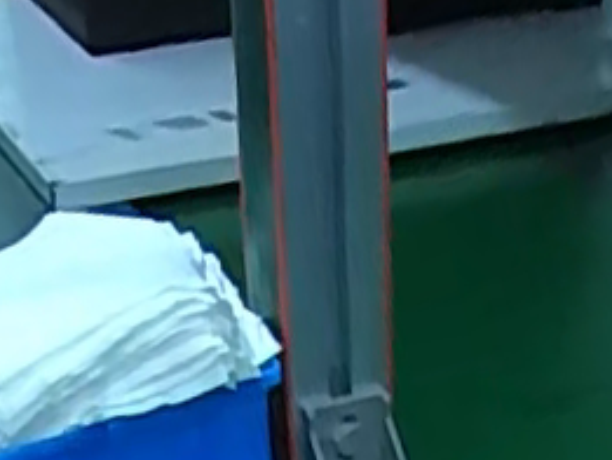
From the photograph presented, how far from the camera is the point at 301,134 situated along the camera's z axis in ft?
1.600

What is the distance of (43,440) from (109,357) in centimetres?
3.6

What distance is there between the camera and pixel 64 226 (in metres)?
0.544

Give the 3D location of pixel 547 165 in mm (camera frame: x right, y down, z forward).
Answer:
(179, -47, 1072)

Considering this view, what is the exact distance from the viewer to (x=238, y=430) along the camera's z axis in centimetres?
50.7

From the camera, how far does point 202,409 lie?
48.3cm

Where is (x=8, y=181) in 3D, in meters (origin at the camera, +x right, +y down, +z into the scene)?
(-0.218, -0.036, 1.003)

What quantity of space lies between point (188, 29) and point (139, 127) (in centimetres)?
20.7

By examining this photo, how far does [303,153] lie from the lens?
19.37 inches

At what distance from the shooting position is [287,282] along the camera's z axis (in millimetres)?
492

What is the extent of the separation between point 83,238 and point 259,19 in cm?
11.5

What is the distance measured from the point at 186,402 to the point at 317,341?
63 millimetres

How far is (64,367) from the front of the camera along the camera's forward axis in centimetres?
46.8

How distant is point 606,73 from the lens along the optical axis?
1097mm

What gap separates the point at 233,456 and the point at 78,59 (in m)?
0.773

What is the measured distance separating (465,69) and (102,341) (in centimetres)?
63.1

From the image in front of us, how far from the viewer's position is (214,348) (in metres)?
0.483

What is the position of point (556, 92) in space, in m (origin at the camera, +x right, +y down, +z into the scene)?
(0.186, -0.102, 1.076)
